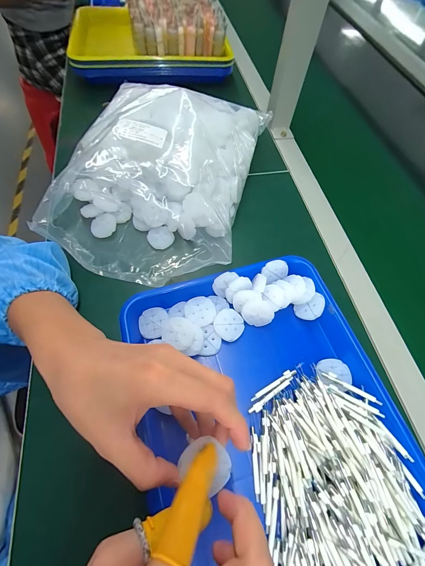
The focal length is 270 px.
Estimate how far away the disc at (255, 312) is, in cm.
30.7
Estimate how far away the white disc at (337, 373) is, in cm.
29.0
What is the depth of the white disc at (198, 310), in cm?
31.3
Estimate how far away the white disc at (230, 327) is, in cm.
30.8
